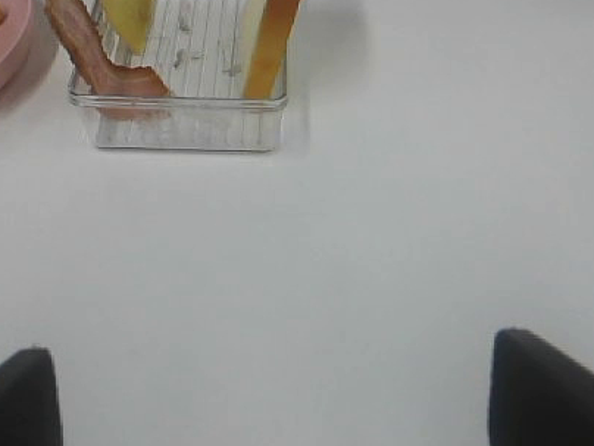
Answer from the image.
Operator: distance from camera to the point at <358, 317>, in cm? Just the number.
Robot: 40.0
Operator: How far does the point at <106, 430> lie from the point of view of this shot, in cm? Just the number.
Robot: 35.6
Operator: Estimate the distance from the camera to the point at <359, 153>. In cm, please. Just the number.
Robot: 47.5
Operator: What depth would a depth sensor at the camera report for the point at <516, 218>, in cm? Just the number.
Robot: 44.7
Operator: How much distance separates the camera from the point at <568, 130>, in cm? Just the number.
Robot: 49.5
